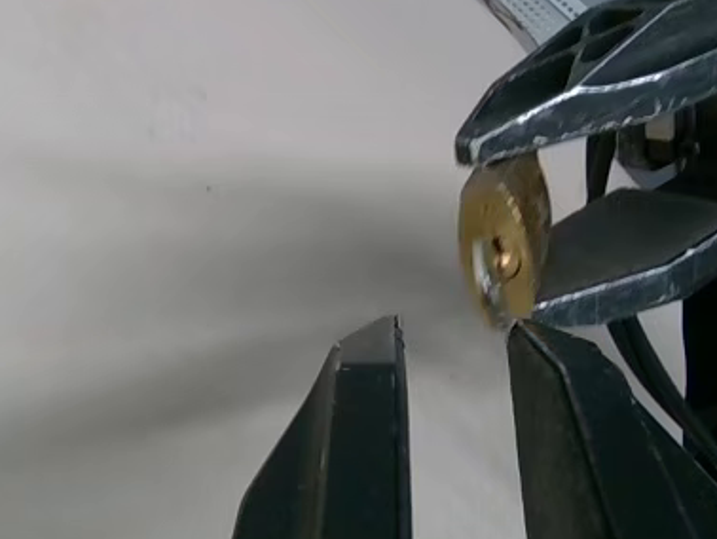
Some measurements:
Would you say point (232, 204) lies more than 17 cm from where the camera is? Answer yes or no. Yes.
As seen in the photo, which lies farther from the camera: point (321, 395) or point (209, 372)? Point (209, 372).
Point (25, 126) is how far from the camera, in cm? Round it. Around 23 cm.
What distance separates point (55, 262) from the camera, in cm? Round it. Around 21 cm.
